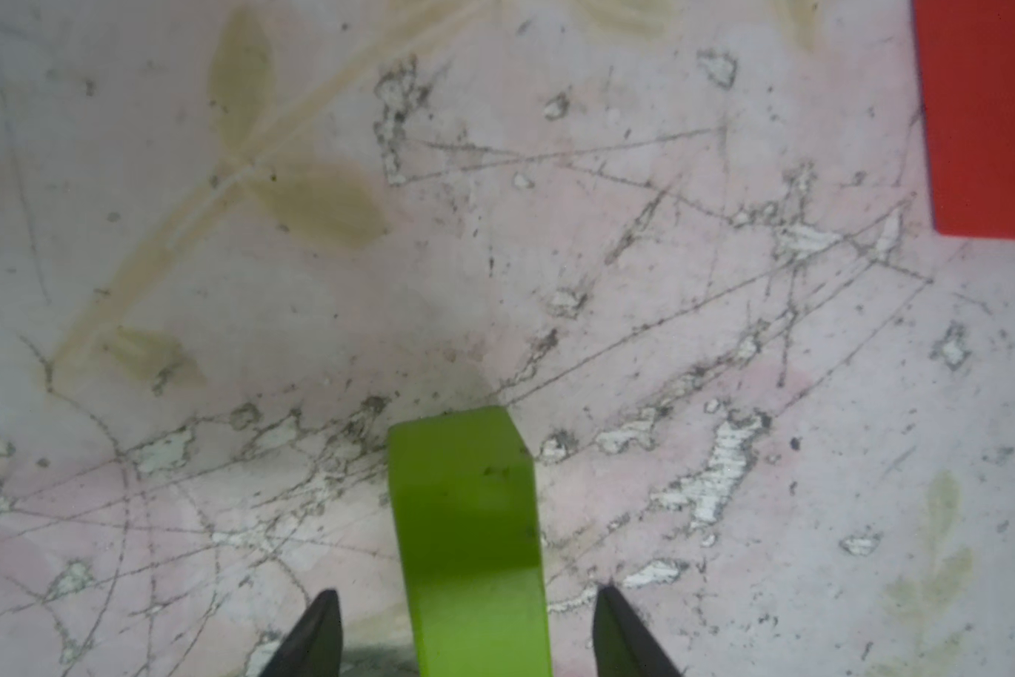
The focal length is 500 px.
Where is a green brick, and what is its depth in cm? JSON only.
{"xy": [461, 463], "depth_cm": 10.3}
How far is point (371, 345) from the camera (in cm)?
11.9
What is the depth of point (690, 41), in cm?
11.6
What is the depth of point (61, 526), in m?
0.116
